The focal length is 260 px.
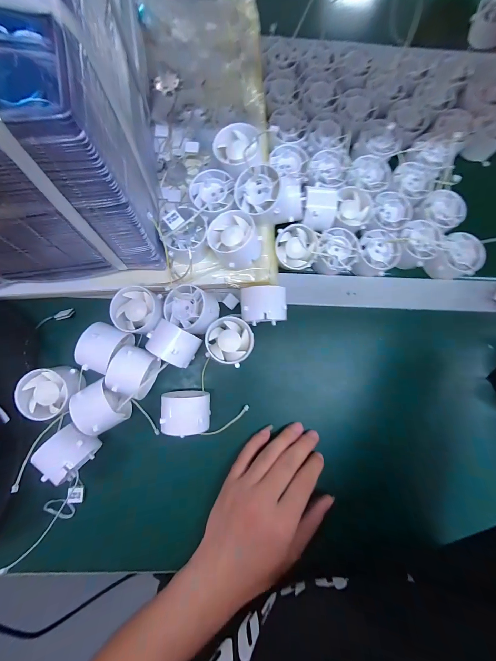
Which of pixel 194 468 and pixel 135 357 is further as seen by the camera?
pixel 194 468

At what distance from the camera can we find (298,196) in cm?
28.4

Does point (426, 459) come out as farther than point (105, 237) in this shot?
Yes

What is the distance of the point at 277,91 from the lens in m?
0.317

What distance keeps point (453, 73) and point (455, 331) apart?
0.342 m

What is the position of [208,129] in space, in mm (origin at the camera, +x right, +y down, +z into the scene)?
(-50, -247, 309)

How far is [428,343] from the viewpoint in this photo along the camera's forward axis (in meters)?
0.417

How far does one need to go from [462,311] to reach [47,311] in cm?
53.2

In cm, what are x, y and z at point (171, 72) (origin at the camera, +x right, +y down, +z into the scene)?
(-9.7, -32.7, 31.6)

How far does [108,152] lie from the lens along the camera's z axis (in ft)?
0.487

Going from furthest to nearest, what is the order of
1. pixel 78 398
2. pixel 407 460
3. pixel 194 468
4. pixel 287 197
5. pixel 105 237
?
pixel 407 460 → pixel 194 468 → pixel 287 197 → pixel 78 398 → pixel 105 237

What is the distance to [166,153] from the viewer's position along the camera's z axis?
0.303 m

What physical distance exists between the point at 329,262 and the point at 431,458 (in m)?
0.337

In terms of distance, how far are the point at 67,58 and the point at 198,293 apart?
0.589 ft

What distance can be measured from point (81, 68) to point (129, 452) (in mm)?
353

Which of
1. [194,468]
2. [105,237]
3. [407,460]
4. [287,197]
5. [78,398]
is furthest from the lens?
[407,460]

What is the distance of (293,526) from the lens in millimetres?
244

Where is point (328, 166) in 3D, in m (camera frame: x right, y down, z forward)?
(0.098, -0.202, 0.315)

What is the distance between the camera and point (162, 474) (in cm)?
35.4

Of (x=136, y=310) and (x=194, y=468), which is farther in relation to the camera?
(x=194, y=468)

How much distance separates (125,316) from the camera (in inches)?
10.99

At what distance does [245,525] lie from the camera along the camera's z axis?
0.804ft

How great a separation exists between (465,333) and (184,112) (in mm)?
472
